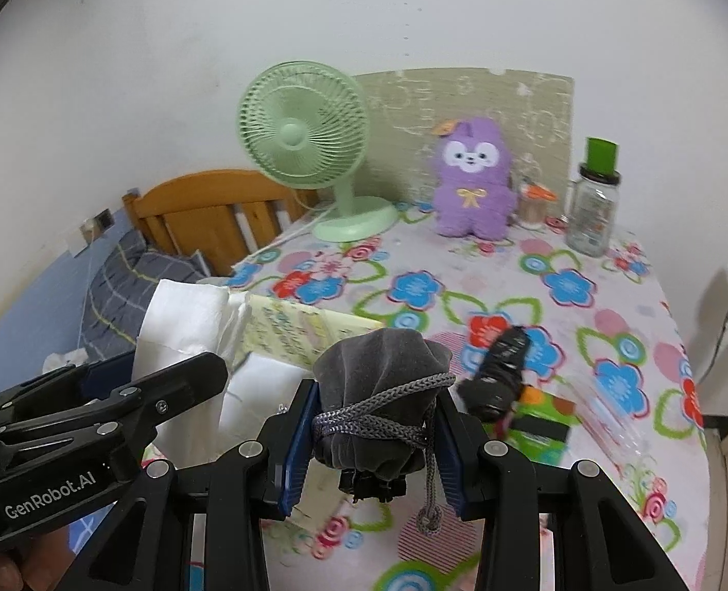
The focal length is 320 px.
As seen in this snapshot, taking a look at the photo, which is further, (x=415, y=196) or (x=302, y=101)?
(x=415, y=196)

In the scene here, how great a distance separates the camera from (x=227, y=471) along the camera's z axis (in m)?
0.065

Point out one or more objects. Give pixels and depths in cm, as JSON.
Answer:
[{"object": "grey velvet drawstring pouch", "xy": [379, 361], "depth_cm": 9.9}, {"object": "purple plush toy", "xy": [471, 182], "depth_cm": 46.6}, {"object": "green packet", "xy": [538, 428], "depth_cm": 21.4}, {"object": "green cap", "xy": [602, 157], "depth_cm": 33.2}, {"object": "green desk fan", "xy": [301, 145], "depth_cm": 42.2}]

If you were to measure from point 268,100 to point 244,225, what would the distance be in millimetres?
577

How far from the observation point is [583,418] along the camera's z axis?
0.220 m

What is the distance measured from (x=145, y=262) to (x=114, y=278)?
0.149m

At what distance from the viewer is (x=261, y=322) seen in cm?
30.8

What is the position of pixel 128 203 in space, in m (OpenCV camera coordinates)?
(-1.010, -0.406, 1.048)

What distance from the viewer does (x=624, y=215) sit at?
463mm

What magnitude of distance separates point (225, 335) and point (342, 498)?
178 mm

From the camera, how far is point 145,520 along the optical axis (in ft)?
0.141

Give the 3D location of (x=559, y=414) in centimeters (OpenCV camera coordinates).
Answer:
(16.6, 10.0, 21.9)

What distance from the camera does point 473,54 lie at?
41.9 centimetres

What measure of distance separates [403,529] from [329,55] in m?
0.749

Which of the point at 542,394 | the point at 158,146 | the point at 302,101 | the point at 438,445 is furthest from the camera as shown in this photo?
the point at 158,146

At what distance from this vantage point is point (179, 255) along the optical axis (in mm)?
1001

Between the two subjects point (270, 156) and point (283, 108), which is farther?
point (270, 156)

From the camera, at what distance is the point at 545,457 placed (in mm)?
194
